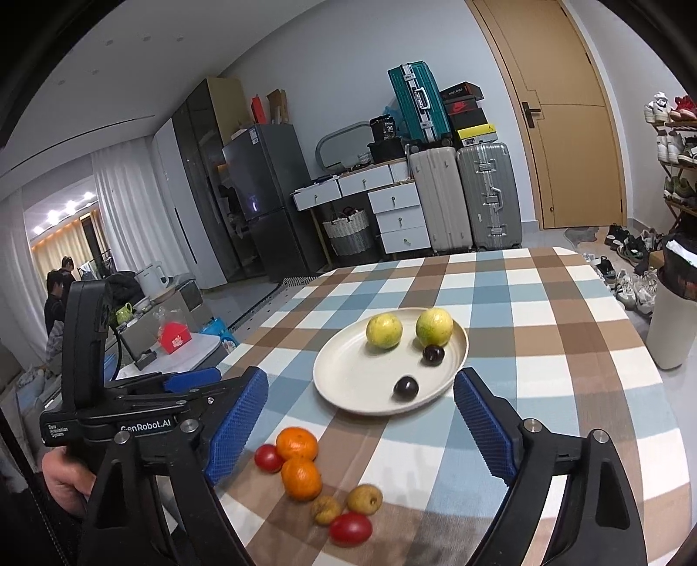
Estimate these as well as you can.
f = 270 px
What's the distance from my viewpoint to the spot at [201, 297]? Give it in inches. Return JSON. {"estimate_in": 69.5}
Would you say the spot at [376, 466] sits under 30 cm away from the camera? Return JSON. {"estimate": true}
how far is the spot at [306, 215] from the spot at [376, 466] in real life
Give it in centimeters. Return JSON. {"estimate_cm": 225.0}
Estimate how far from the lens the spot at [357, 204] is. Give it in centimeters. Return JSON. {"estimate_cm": 221.2}
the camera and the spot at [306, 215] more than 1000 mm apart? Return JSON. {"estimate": true}
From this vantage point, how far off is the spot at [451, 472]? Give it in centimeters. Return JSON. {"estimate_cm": 18.6}
